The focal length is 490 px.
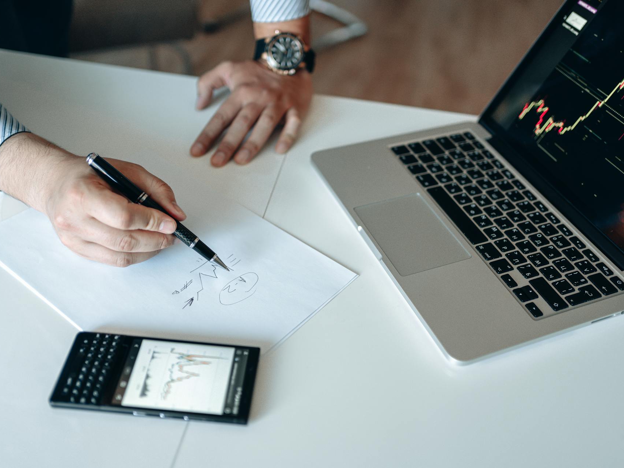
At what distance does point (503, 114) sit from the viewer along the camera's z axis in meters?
0.82

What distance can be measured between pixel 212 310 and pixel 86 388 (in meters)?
0.15

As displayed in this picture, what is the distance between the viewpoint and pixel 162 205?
598 mm

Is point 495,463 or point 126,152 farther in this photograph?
point 126,152

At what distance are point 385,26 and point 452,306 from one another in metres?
2.68

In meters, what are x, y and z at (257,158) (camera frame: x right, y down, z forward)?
(-0.09, -0.12, 0.80)

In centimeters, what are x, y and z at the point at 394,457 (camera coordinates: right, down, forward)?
(8, 22, 47)

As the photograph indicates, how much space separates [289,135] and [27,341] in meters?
0.49

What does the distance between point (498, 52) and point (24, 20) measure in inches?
94.9

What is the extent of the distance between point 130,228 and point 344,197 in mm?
308

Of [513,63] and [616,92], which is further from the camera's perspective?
[513,63]

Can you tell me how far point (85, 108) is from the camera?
84cm

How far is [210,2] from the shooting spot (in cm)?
292

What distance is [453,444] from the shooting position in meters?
0.48

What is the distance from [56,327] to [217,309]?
0.18 m

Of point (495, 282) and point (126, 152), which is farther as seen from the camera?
point (126, 152)

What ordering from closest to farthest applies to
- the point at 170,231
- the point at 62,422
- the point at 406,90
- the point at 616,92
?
the point at 62,422 < the point at 170,231 < the point at 616,92 < the point at 406,90

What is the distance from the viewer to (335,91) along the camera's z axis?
92.2 inches

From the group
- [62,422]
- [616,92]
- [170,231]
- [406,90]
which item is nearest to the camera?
[62,422]

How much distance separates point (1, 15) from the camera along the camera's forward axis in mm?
1040

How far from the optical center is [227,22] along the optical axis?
8.94ft

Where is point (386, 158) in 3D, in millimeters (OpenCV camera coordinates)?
(120, -122, 782)

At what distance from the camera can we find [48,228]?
64 cm
